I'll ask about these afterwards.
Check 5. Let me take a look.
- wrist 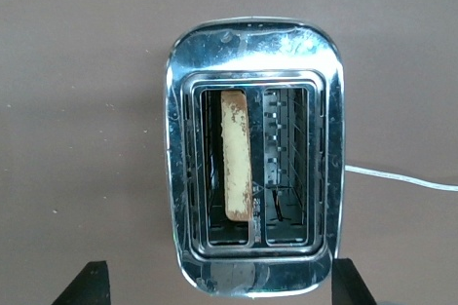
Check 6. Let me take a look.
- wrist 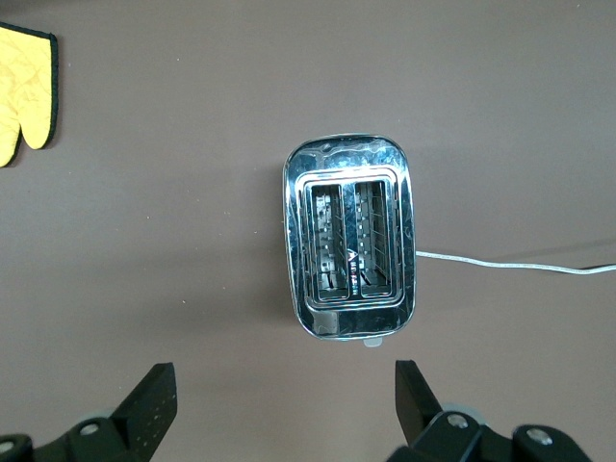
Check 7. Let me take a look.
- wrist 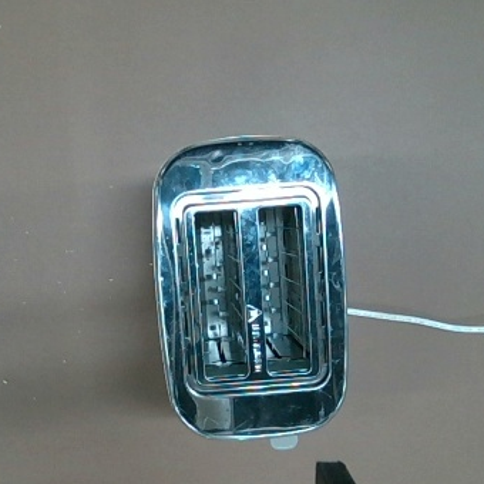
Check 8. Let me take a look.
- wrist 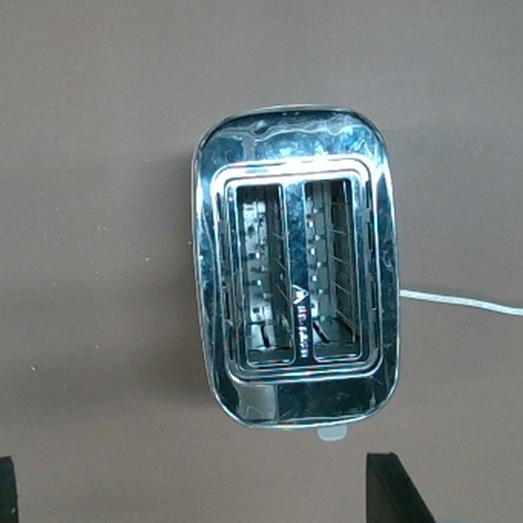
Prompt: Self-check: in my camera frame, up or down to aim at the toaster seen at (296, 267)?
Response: up

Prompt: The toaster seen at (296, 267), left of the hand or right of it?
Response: right

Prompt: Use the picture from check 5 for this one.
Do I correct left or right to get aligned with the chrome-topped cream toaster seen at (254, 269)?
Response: right

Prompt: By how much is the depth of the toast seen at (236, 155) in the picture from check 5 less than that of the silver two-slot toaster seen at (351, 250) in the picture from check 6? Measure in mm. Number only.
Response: 139

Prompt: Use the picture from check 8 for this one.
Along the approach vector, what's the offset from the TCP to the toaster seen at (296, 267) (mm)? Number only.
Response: 291

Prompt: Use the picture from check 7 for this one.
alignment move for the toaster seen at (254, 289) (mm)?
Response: 65 to the right / 13 up

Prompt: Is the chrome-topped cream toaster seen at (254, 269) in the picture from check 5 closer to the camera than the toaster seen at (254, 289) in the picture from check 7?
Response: Yes.

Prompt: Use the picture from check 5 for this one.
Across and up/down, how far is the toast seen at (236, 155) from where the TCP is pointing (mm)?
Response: 4 to the right / 22 up

